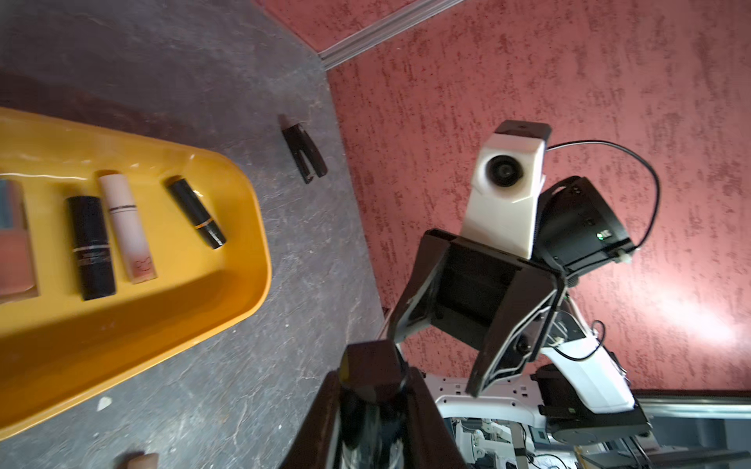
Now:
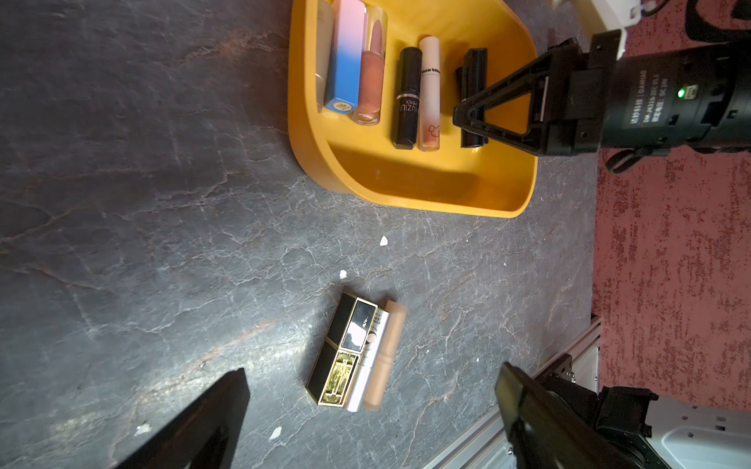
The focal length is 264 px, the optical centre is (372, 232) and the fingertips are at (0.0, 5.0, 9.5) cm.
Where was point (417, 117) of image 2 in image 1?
[109, 264]
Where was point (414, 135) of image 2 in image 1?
[110, 284]
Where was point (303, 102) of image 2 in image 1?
out of view
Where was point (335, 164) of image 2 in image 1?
out of view
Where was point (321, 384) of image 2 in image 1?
out of view
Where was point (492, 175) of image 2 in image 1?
[240, 265]
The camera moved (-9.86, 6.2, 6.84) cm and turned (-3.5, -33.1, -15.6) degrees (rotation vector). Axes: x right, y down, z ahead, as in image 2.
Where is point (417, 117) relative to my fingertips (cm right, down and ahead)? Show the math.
Match in image 1: (109, 264)
Lens distortion: small
Without the rotation = (109, 264) rotated by (3.5, 33.1, 15.6) degrees = (318, 206)
Shift in x = 318 - 417 = -99 px
Pixels from centre = 318 - 372 = -54 px
Depth = (focal length * move right - pixels from centre * move ahead) / shift = (264 * (-9.86) - (-54) * 6.84) / (-99) = (-2603.04 - (-369.36)) / (-99) = -2233.68 / (-99) = 22.6 cm
Right of the camera: about 3.8 cm
Down from the camera: about -9.2 cm
Offset = (right, down, depth) - fingertips = (3.8, -9.2, 22.6) - (0.0, 5.0, 9.5) = (3.8, -14.2, 13.1) cm
Between the fingers? no
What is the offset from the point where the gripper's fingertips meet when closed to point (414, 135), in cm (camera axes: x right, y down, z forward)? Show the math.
Match in image 1: (110, 284)
Lens distortion: small
Without the rotation = (110, 284) rotated by (3.5, 33.1, 15.6) degrees = (316, 221)
Shift in x = 316 - 414 = -98 px
Pixels from centre = 316 - 372 = -56 px
Depth = (focal length * move right - pixels from centre * move ahead) / shift = (264 * (-9.86) - (-56) * 6.84) / (-98) = (-2603.04 - (-383.04)) / (-98) = -2220 / (-98) = 22.7 cm
Right of the camera: about 3.6 cm
Down from the camera: about -7.8 cm
Offset = (right, down, depth) - fingertips = (3.6, -7.8, 22.7) - (0.0, 5.0, 9.5) = (3.6, -12.8, 13.2) cm
Between the fingers? no
